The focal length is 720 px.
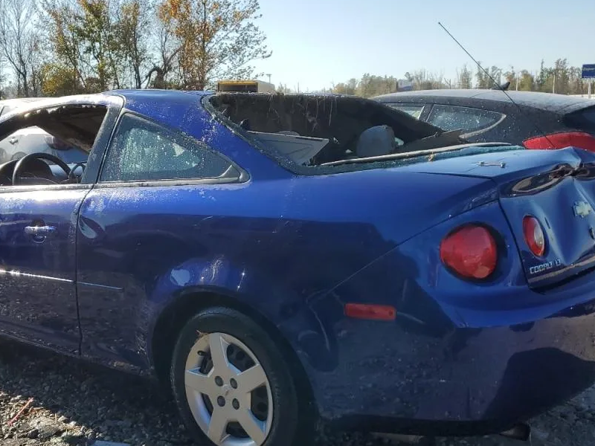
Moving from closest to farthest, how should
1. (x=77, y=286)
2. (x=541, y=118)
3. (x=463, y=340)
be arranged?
(x=463, y=340) → (x=77, y=286) → (x=541, y=118)

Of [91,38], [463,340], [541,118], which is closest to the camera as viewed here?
[463,340]

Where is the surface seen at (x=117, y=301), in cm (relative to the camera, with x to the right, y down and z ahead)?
(-81, 35, 319)

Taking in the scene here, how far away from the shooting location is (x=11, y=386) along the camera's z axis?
4041 mm

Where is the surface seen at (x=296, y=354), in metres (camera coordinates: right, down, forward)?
(0.00, 0.49, 2.66)

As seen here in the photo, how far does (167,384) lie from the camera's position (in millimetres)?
3197

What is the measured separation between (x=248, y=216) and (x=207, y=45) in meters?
35.3

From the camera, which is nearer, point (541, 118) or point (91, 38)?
point (541, 118)

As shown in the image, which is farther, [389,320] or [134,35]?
[134,35]

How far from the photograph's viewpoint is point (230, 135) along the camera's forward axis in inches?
120

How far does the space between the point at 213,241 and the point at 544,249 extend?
48.3 inches

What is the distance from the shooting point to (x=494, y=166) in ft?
8.92

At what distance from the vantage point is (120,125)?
11.3 ft

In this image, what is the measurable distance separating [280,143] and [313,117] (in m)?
0.98

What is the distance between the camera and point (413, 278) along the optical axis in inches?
95.4

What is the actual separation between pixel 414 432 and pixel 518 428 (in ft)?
1.49

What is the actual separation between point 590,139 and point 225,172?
3579 mm

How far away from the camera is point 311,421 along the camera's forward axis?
8.94 ft

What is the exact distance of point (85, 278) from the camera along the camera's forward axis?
332 cm

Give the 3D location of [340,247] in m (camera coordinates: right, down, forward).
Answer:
(0.15, 0.09, 2.55)

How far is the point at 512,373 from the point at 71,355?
2186 mm

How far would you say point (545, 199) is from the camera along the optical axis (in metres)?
2.71

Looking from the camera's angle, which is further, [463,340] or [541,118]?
[541,118]
